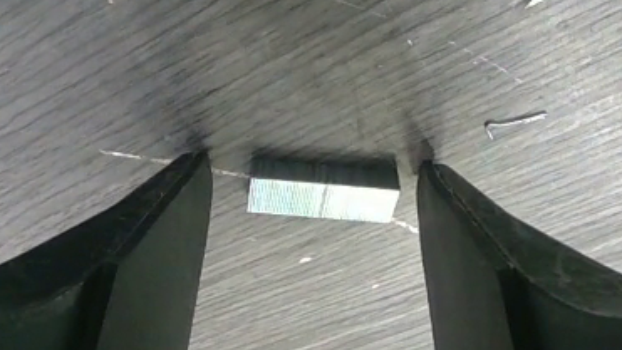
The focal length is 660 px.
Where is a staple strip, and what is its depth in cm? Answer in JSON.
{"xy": [322, 191], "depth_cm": 15.3}
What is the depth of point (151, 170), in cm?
15.2
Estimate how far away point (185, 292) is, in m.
0.117
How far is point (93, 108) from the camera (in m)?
0.139
